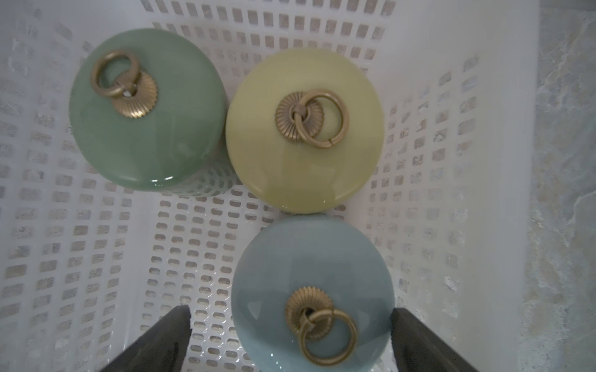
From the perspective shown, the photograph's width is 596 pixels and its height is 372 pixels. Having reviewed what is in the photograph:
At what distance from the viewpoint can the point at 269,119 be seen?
9.9 centimetres

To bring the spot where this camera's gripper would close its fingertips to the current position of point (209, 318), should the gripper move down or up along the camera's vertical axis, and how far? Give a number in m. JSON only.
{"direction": "down", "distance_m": 0.054}

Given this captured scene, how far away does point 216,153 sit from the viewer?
0.369 feet

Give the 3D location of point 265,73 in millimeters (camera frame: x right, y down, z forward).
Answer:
(-12, -57, 104)

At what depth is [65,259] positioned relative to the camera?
144 mm

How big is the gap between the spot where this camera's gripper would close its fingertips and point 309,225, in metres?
0.039

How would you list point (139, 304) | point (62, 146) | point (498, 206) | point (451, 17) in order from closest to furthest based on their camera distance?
1. point (498, 206)
2. point (451, 17)
3. point (62, 146)
4. point (139, 304)

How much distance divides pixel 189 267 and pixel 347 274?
16.0 cm

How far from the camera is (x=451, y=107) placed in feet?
0.370

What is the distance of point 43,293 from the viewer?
0.135 m

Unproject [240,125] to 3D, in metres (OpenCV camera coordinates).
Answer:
(-0.024, -0.032, 0.102)

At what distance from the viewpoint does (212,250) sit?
0.639ft

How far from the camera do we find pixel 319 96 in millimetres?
94

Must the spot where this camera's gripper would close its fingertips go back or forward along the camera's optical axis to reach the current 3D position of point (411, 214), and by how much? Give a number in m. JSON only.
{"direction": "forward", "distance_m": 0.038}

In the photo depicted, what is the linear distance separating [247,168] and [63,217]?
141mm

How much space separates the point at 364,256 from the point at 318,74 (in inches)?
3.26

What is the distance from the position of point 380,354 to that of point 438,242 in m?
0.061

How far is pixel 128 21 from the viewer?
5.63 inches

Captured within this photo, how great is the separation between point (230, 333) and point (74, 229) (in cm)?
14.3

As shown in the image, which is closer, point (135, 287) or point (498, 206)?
point (498, 206)

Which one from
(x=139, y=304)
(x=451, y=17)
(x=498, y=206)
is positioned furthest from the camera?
(x=139, y=304)

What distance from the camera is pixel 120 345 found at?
18.8cm

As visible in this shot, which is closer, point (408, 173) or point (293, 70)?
point (293, 70)

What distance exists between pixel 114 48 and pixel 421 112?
17.6 centimetres

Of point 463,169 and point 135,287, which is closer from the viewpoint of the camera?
point 463,169

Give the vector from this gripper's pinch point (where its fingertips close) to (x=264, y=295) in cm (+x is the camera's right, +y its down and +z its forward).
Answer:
(-1.2, -0.7, 0.2)

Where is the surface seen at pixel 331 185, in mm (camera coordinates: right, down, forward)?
(20, -4, 100)
